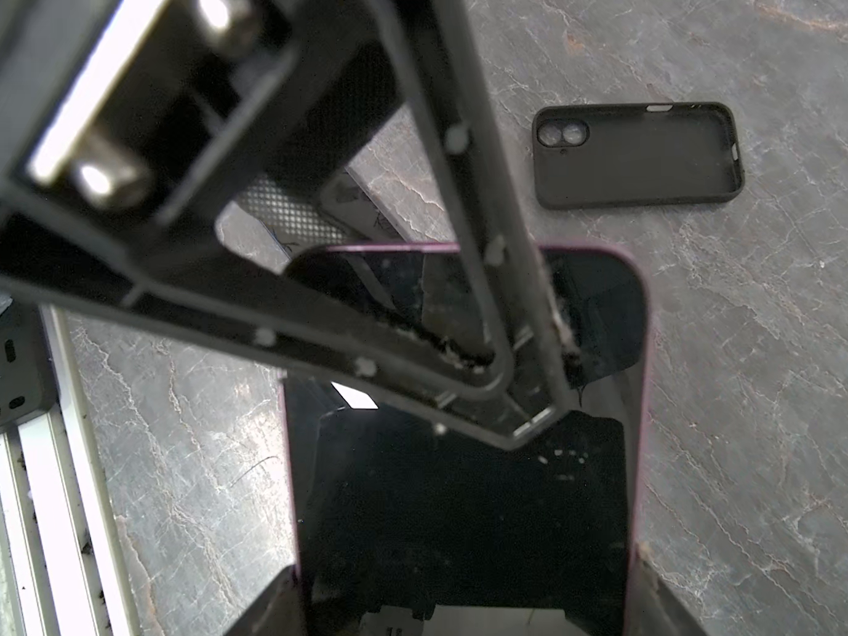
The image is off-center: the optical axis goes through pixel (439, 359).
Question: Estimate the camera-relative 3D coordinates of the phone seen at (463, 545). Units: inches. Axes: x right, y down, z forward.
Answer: (0.0, 1.5, 3.5)

